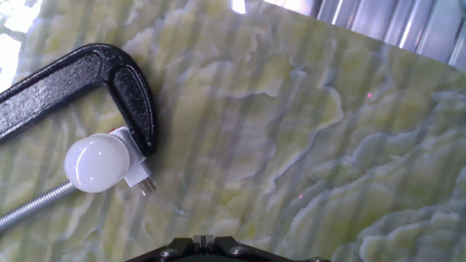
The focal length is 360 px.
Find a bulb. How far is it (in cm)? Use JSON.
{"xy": [97, 161], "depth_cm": 31.2}
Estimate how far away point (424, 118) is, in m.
0.407
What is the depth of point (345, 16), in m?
0.398
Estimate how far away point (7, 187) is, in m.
0.419
